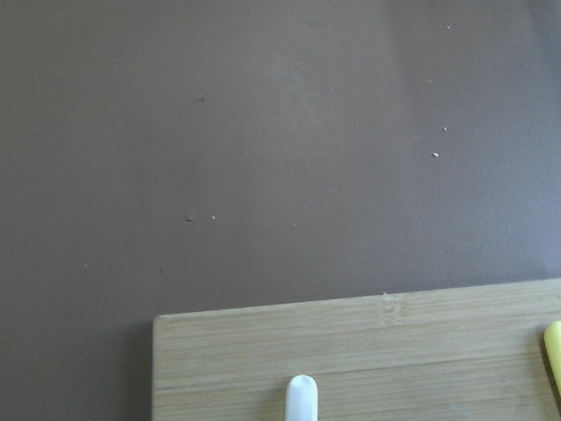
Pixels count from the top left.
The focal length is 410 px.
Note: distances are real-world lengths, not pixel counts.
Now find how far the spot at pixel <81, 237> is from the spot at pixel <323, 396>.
187 millimeters.
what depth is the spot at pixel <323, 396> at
231 millimeters.
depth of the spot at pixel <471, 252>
277 millimeters.
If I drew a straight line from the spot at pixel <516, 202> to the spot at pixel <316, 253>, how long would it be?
150 millimeters.
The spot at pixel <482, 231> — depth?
282 millimeters.
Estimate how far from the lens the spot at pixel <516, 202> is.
290 millimeters.
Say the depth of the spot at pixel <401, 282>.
269 millimeters.
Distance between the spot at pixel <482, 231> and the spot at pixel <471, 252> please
18 millimeters.
